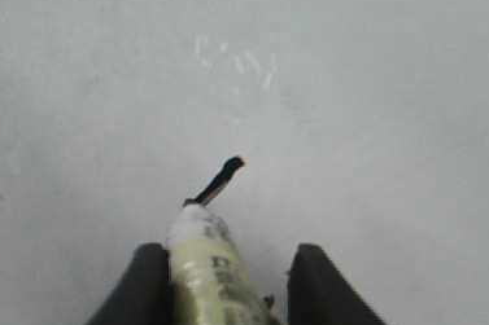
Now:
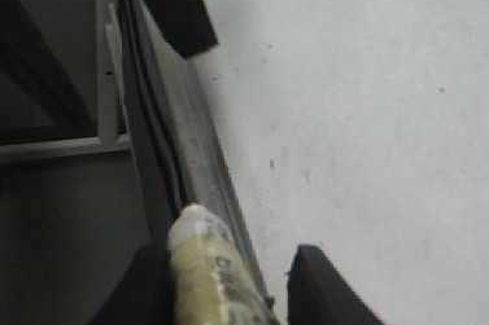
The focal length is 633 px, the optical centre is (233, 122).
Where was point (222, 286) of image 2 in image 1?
moved
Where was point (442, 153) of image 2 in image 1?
[95, 58]
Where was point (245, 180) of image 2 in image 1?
out of view
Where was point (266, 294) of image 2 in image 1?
out of view
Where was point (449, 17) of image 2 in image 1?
out of view
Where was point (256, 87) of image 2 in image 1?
out of view
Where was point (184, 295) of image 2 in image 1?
on the gripper
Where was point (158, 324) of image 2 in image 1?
on the gripper
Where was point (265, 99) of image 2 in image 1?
out of view
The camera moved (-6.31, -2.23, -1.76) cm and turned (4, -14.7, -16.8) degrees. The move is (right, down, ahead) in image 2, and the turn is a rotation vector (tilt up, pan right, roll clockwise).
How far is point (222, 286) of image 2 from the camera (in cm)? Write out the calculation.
Same point in image 1: it moved, so can't triangulate
Depth ≈ 9.5 cm
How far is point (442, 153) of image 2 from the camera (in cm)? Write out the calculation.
Same point in image 1: (95, 58)
Lens distortion: small
With the camera's turn undone = (95, 58) rotated by (-4, 14.7, 16.8) degrees = (275, 90)
Shift in x = 275 - 442 = -167 px
Pixels from centre = 275 - 233 = 42 px
Depth = (focal length × move right - pixels from centre × move ahead) / shift = (633 × (-6.31) - 42 × (-1.76)) / (-167) = (-3994.23 - (-73.92)) / (-167) = -3920.31 / (-167) = 23.5 cm
